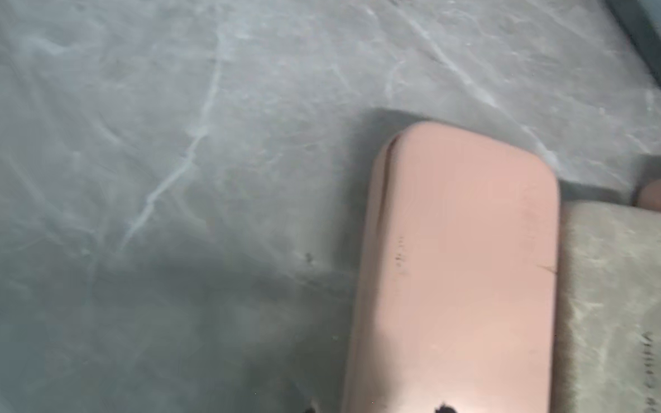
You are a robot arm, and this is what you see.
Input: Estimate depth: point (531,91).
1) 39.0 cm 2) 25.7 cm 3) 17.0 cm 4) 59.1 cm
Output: 3) 17.0 cm
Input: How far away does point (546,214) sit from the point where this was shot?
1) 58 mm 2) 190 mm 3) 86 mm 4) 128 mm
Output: 4) 128 mm
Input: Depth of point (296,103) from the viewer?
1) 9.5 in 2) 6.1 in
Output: 2) 6.1 in
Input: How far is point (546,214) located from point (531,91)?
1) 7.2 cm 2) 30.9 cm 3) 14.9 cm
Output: 1) 7.2 cm
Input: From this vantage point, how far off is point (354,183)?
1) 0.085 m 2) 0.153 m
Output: 2) 0.153 m
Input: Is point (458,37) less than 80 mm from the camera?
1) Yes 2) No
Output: 2) No
